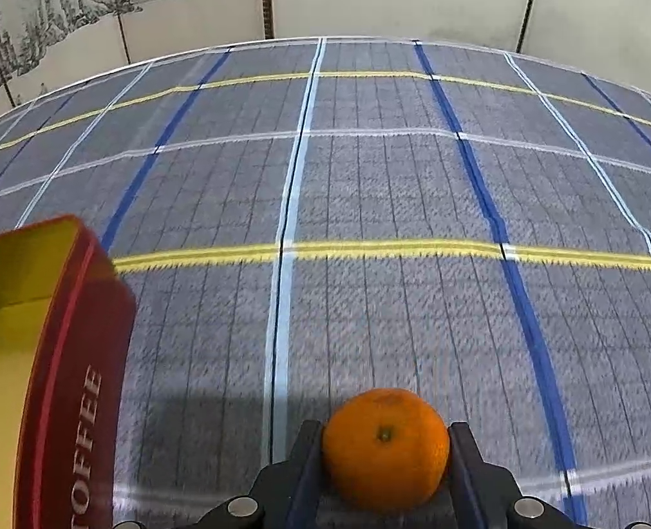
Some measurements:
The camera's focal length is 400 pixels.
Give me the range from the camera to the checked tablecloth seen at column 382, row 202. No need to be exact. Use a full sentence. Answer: Relative to the camera, the checked tablecloth seen at column 382, row 202 sits at a depth of 200 millimetres.
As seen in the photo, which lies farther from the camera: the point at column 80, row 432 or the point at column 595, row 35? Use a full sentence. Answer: Measured from the camera, the farther of the point at column 80, row 432 and the point at column 595, row 35 is the point at column 595, row 35.
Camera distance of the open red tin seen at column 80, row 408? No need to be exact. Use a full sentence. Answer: From the viewpoint of this photo, the open red tin seen at column 80, row 408 is 107 millimetres away.
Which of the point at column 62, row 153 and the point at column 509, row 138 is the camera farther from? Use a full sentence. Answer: Measured from the camera, the farther of the point at column 62, row 153 and the point at column 509, row 138 is the point at column 62, row 153.
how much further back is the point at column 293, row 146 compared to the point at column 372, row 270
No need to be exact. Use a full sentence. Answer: Seen from the camera, the point at column 293, row 146 lies further off than the point at column 372, row 270 by about 71 millimetres.
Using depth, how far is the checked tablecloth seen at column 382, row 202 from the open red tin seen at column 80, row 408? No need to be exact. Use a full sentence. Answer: From the checked tablecloth seen at column 382, row 202 to the open red tin seen at column 80, row 408 it is 164 millimetres.
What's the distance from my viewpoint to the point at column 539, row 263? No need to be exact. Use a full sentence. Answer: The camera depth at the point at column 539, row 263 is 169 millimetres.
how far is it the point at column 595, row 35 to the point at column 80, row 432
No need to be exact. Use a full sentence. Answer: The Euclidean distance from the point at column 595, row 35 to the point at column 80, row 432 measures 915 millimetres.
